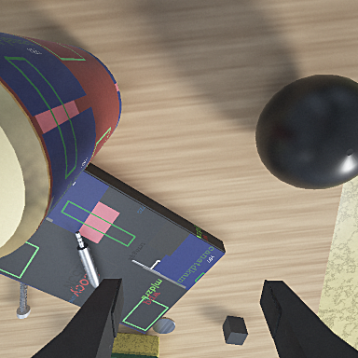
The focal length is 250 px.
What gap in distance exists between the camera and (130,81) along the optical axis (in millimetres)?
166

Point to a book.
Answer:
[117,248]

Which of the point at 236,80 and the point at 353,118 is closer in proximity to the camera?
the point at 353,118

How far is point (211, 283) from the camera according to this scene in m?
0.245

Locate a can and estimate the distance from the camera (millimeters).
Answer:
(13, 135), 57 millimeters

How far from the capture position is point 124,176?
0.194 metres

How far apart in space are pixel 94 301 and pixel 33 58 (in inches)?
3.38

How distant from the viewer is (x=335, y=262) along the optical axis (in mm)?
1320

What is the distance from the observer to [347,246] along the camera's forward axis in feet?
4.193

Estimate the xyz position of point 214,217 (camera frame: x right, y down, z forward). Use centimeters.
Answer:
(3.0, 3.3, 21.4)

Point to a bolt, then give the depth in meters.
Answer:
(23,302), 0.235 meters

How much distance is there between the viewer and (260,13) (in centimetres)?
15.3

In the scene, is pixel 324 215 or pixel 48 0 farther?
pixel 324 215

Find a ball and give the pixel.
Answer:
(320, 132)

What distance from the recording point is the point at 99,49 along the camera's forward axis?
0.157m

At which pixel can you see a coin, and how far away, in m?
(164,325), 0.266 m

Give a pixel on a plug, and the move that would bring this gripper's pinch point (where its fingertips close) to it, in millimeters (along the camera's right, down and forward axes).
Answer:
[88,261], offset (-78, 16, 88)

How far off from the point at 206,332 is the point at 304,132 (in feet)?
0.813

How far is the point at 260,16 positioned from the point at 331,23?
4.5 cm

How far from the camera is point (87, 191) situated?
18.1 cm

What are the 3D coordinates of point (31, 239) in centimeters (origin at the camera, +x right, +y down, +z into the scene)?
(-11.6, 4.8, 19.7)

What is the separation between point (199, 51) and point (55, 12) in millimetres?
89

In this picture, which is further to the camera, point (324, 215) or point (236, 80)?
point (324, 215)
